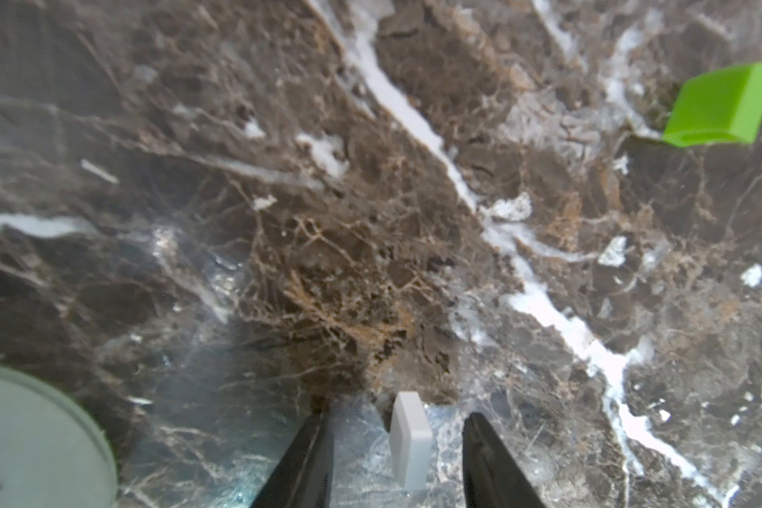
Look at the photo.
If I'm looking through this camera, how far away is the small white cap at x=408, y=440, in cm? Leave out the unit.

8

